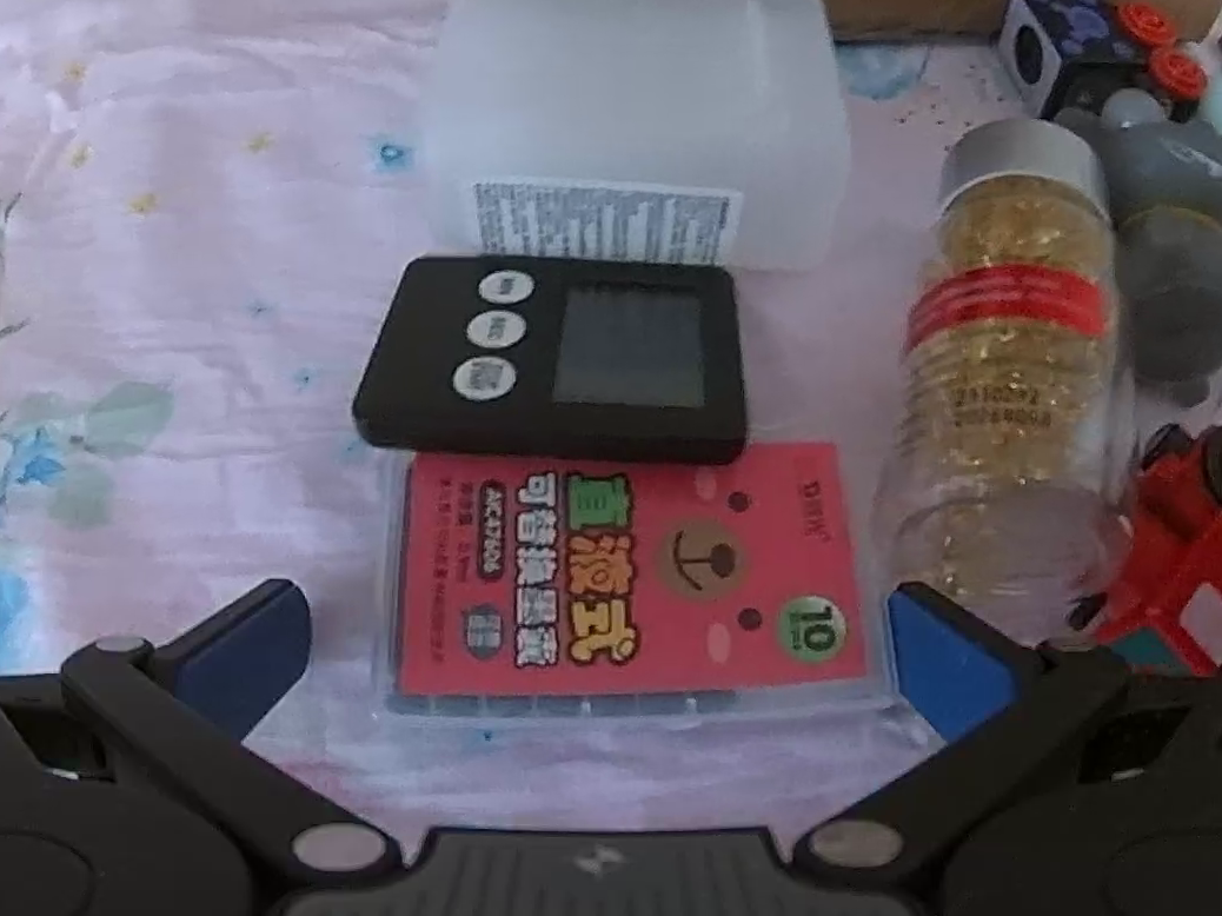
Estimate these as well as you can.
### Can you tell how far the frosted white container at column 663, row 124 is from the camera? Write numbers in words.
sixteen centimetres

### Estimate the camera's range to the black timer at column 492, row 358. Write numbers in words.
sixteen centimetres

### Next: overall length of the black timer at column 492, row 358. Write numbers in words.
seven centimetres

